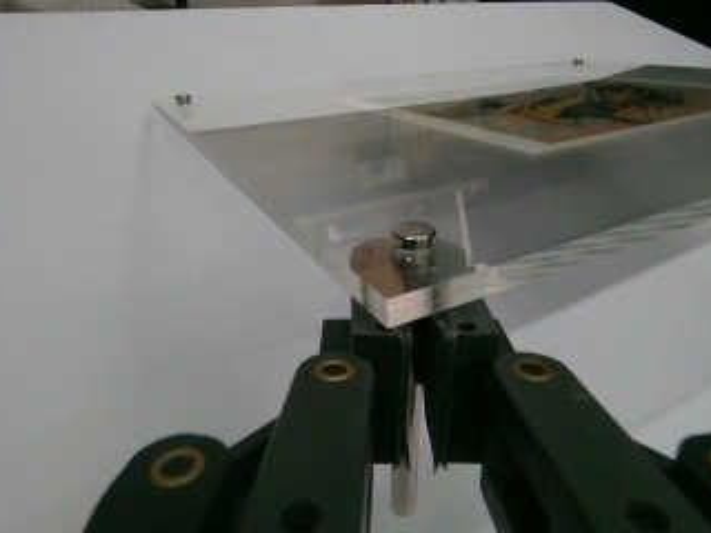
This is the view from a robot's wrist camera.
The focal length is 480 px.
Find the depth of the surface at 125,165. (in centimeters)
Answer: 22.9 cm
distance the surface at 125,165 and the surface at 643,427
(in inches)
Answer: 9.5 in
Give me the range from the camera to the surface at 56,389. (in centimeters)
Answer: 14.8 cm
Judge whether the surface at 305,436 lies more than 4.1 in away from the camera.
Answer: no
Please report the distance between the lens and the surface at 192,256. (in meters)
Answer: 0.194 m
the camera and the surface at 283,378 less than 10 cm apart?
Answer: no
